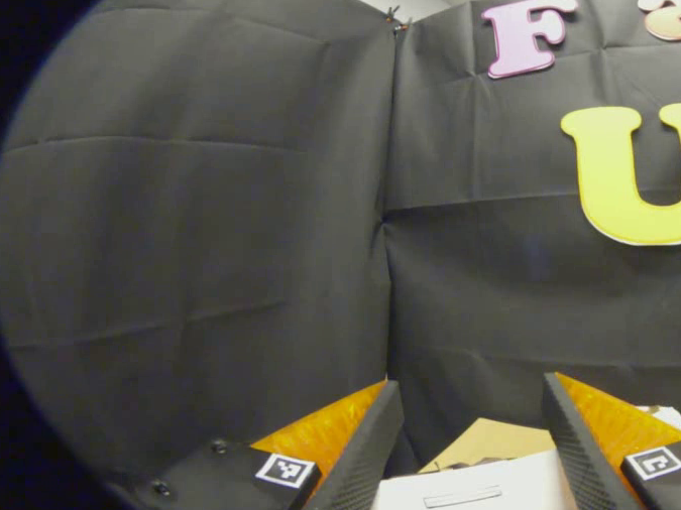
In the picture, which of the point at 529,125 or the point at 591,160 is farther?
the point at 529,125

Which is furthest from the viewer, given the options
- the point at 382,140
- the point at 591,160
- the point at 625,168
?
the point at 382,140

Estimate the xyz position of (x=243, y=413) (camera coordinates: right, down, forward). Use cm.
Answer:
(-28.2, 42.9, 69.5)

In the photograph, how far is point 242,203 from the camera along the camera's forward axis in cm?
72.0

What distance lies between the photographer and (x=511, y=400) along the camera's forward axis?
0.613 m

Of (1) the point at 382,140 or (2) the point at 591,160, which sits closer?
(2) the point at 591,160

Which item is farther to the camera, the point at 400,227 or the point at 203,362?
the point at 400,227

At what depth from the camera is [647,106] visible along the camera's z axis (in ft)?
1.132

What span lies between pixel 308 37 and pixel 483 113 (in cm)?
59.4

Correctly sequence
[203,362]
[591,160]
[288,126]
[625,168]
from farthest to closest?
[288,126], [203,362], [591,160], [625,168]

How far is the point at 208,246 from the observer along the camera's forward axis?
68.6 centimetres

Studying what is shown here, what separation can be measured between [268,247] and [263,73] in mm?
508

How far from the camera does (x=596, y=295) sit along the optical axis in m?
0.465

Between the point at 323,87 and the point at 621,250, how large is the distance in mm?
872

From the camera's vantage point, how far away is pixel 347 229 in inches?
33.05

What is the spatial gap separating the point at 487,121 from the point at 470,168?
5.63 inches

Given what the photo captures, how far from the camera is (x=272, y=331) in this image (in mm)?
748

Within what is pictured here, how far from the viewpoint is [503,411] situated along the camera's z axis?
627mm

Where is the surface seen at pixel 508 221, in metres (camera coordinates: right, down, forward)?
(0.351, -0.082, 0.606)

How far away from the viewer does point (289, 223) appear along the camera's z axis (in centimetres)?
77.3

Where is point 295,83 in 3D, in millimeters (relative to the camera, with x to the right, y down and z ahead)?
(-168, -507, 760)

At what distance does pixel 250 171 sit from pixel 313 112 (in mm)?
251

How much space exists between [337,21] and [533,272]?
103.6cm
